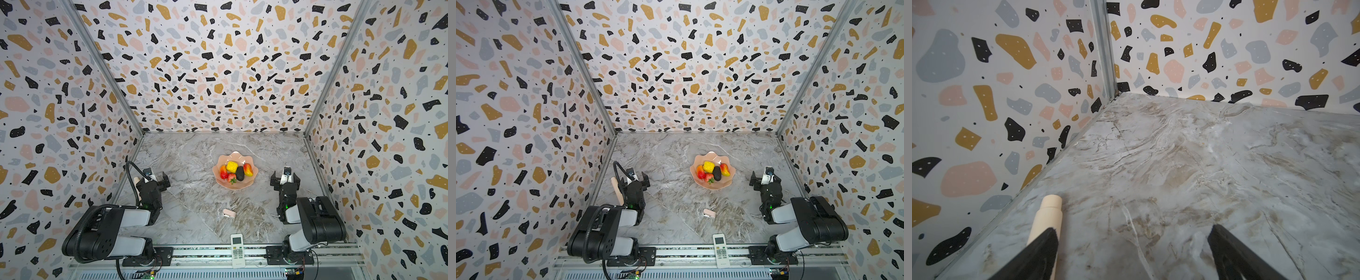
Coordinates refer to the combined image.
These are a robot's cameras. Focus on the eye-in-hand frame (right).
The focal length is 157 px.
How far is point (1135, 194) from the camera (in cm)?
23.1
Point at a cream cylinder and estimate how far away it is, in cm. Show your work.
Position in the image: (1050, 216)
Edge pixels: (1034, 217), (1060, 225)
Size in pixels = √((1060 - 1034)² + (225 - 217)²) = 27 px
Physical size ≈ 3.2 cm
Depth = focal length · physical size / size in pixels = 157 · 3.2 / 27 = 18.6 cm
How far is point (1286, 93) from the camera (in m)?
0.386
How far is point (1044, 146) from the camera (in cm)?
34.5
